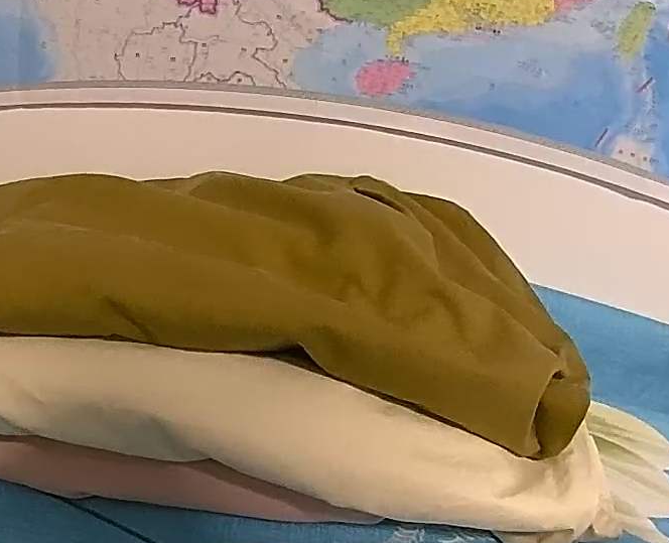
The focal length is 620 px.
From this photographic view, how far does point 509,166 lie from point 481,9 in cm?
11.8

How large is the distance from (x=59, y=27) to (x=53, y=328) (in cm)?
32.8

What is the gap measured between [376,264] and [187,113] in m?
0.260

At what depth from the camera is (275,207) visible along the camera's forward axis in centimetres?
29.9

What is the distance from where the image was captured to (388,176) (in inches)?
18.03

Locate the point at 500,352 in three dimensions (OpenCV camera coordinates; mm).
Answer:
(67, 30, 244)

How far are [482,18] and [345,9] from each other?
3.72 inches

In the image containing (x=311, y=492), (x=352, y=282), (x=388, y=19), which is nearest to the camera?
(x=311, y=492)

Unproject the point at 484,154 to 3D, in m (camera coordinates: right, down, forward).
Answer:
(0.108, -0.089, 0.444)

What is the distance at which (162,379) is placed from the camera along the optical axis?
22.0 centimetres

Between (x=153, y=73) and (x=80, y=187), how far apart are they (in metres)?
0.171

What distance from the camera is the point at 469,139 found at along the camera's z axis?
0.442 m

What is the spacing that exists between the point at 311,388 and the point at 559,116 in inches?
12.20

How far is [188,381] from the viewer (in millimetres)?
221

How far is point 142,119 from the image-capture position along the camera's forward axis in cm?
46.2

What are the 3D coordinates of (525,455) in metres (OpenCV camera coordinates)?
(0.081, 0.073, 0.244)

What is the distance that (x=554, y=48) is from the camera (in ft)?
1.351

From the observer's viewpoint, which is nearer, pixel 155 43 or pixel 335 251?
pixel 335 251

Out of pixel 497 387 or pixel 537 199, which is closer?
pixel 497 387

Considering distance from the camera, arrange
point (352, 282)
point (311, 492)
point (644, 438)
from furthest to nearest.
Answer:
point (644, 438) → point (352, 282) → point (311, 492)

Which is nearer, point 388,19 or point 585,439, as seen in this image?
point 585,439

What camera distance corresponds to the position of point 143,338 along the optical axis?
0.746 feet

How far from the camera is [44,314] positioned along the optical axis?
0.740 feet
